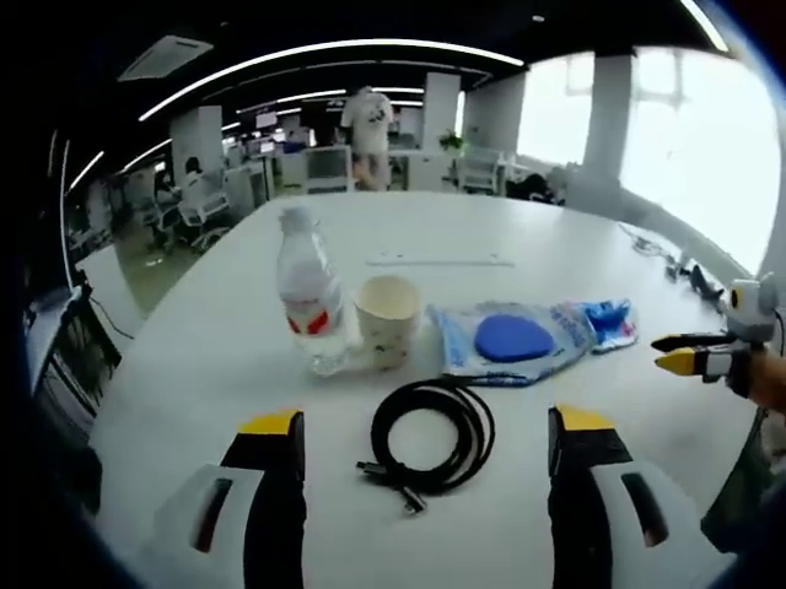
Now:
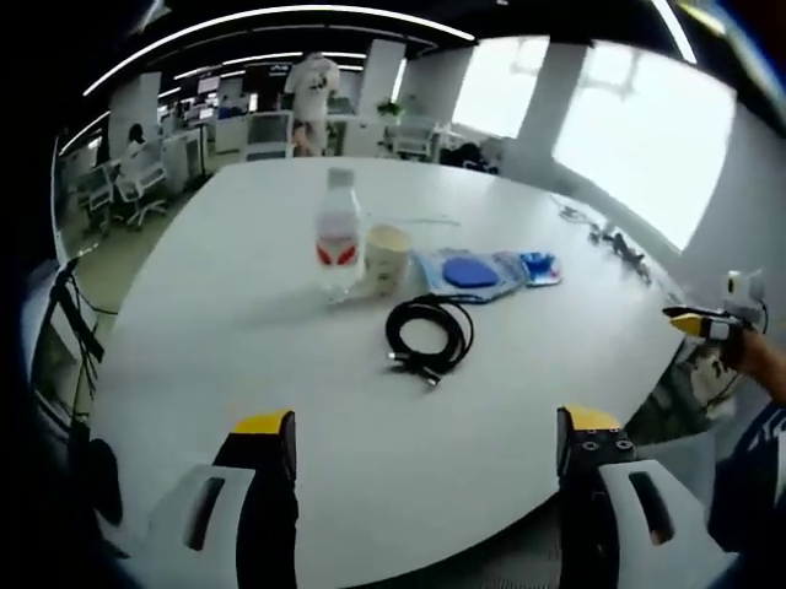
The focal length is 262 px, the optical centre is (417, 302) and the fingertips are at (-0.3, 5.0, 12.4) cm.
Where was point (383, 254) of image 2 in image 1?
[372, 321]
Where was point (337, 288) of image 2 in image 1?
[321, 359]
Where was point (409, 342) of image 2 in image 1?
[397, 450]
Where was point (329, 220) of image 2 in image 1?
[291, 277]
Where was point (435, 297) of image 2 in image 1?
[453, 378]
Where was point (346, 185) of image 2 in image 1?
[306, 232]
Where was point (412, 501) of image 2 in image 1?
out of view
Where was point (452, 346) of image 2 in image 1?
[461, 455]
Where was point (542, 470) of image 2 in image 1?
out of view
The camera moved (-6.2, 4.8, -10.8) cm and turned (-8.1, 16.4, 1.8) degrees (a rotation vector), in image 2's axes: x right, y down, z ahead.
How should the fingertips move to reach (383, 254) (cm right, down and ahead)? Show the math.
In image 1: (372, 321)
Lens distortion: small
Corrected for the turn = (372, 321) rotated by (8.1, -16.4, -1.8) degrees = (288, 286)
Disparity in x = 288 - 383 = -95 px
Pixels from centre = 288 - 417 = -129 px
Depth = (focal length * move right - pixels from centre * move ahead) / disparity = (262 * (-6.2) - (-129) * (-10.8)) / (-95) = (-1624.4 - 1393.2) / (-95) = -3017.6 / (-95) = 31.8 cm
Right of the camera = (x - centre x) * depth / focal length = (383 - 417) * 31.8 / 262 = -4.1 cm
Down from the camera = (y - centre y) * depth / focal length = (254 - 302) * 31.8 / 262 = -5.8 cm
Offset = (right, down, depth) - fingertips = (-4.1, -5.8, 31.8) - (-0.3, 5.0, 12.4) = (-3.8, -10.8, 19.4) cm
Between the fingers? no
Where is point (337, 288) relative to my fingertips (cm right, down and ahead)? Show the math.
In image 1: (321, 359)
Lens distortion: small
Corrected for the turn = (321, 359) rotated by (8.1, -16.4, -1.8) degrees = (228, 332)
Disparity in x = 228 - 337 = -109 px
Pixels from centre = 228 - 417 = -189 px
Depth = (focal length * move right - pixels from centre * move ahead) / disparity = (262 * (-6.2) - (-189) * (-10.8)) / (-109) = (-1624.4 - 2041.2) / (-109) = -3665.6 / (-109) = 33.6 cm
Right of the camera ~ -10.8 cm
Down from the camera ~ -1.8 cm
Offset = (right, down, depth) - fingertips = (-10.8, -1.8, 33.6) - (-0.3, 5.0, 12.4) = (-10.5, -6.8, 21.2) cm
Between the fingers? no
